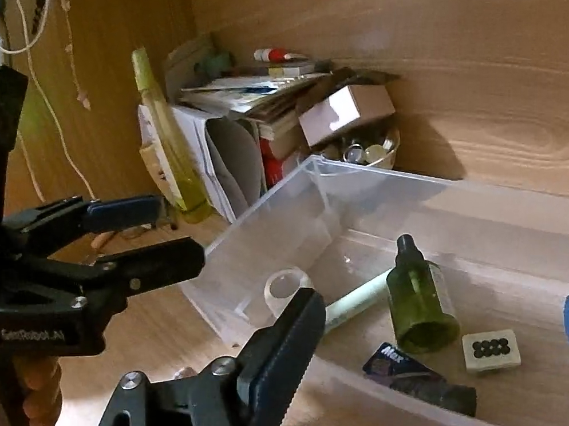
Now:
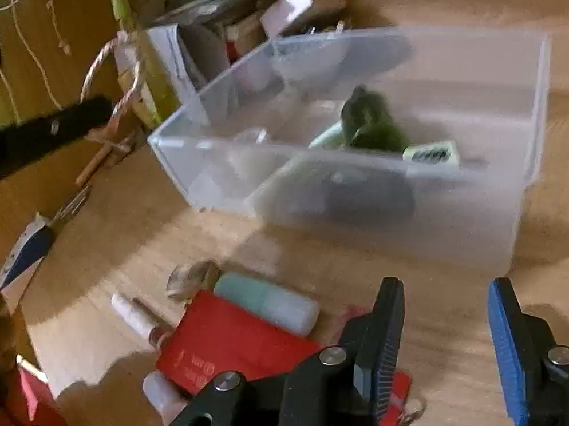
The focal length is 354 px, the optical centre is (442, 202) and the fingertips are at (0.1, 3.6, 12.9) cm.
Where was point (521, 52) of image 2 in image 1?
out of view
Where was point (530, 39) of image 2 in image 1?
out of view
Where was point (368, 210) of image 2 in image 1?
[424, 419]
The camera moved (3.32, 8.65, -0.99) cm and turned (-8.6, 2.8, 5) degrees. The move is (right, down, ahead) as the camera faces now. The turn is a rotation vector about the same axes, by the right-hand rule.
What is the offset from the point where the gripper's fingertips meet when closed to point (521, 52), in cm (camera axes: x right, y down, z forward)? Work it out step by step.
Match in image 1: out of view, so can't triangulate
Estimated depth ≈ 24.5 cm
Right of the camera ≈ 5.9 cm
Down from the camera ≈ -11.3 cm
Offset = (right, down, depth) − fingertips = (5.9, -11.3, 24.5) − (0.1, 3.6, 12.9) = (5.8, -14.9, 11.6) cm
Would closing now pinch that exact spot? no
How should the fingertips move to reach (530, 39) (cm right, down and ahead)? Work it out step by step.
Match in image 1: out of view, so can't triangulate
Estimated depth ≈ 23.5 cm
Right of the camera ≈ 6.5 cm
Down from the camera ≈ -12.0 cm
Offset = (right, down, depth) − fingertips = (6.5, -12.0, 23.5) − (0.1, 3.6, 12.9) = (6.4, -15.6, 10.6) cm
Would closing now pinch that exact spot? no
